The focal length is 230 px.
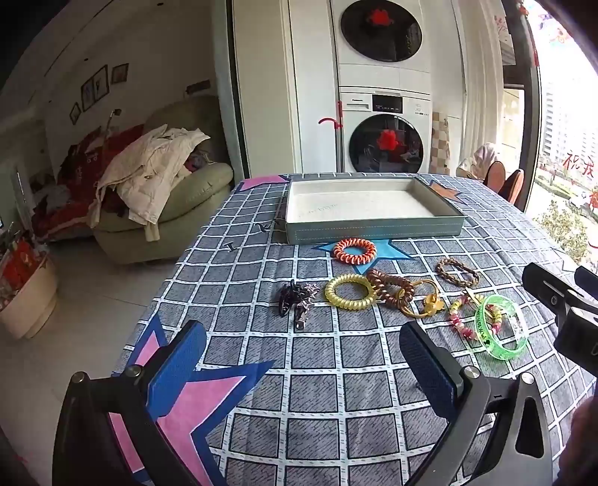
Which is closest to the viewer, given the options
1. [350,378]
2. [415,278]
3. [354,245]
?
[350,378]

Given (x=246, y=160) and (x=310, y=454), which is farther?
(x=246, y=160)

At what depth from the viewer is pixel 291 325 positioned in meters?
0.219

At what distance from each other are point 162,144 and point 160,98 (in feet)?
4.390

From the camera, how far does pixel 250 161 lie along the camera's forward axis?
46.59 inches

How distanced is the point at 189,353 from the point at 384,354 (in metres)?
0.160

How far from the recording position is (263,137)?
109.2cm

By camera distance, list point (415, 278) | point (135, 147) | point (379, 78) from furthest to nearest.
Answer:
point (379, 78)
point (135, 147)
point (415, 278)

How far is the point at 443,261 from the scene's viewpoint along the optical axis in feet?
0.878

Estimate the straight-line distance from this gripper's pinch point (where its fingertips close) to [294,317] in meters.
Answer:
0.100

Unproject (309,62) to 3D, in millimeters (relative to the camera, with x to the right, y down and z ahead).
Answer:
(47, -1181, 1045)

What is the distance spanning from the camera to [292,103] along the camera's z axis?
1053 millimetres

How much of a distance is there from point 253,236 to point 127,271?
1.401 metres

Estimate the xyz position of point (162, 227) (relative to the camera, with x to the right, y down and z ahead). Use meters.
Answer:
(-0.705, -0.142, 1.012)

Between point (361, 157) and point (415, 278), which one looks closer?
point (415, 278)

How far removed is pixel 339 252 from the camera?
29.6cm

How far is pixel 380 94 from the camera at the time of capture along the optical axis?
3.548 feet

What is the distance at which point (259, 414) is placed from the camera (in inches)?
5.71

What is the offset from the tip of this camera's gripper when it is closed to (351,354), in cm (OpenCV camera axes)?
(4.4, 5.2, 5.5)

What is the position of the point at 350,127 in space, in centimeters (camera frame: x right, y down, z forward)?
(29.7, -78.8, 123.8)

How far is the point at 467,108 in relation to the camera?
0.917 meters

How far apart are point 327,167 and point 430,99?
0.858m

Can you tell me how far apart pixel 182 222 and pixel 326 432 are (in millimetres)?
1108

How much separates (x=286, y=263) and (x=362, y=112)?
130.0cm

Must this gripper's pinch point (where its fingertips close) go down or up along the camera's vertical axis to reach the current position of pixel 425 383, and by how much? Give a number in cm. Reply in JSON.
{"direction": "down", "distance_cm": 1.8}

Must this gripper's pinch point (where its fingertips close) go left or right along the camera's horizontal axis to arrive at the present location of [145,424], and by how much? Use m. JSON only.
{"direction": "left", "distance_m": 0.044}
